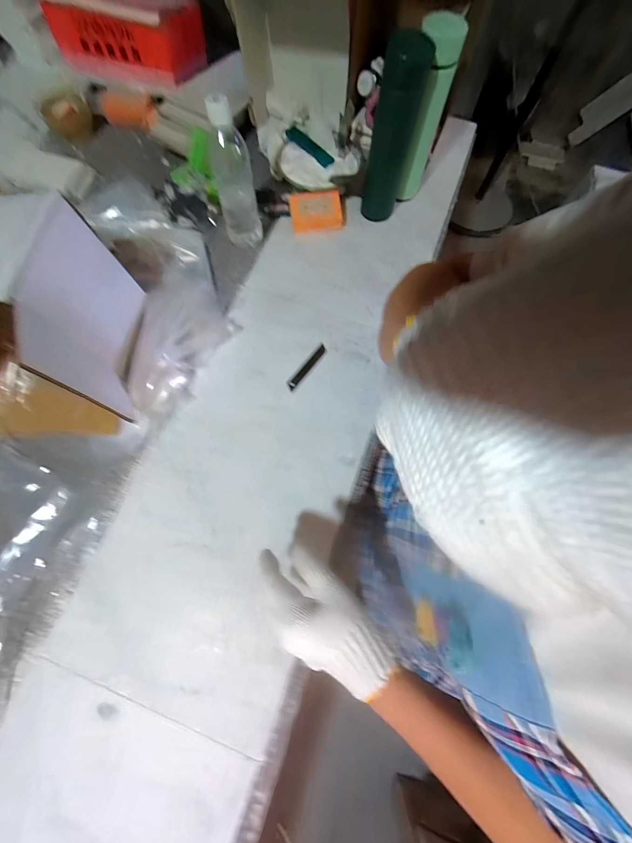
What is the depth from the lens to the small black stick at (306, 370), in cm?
50.7
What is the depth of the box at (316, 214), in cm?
57.8
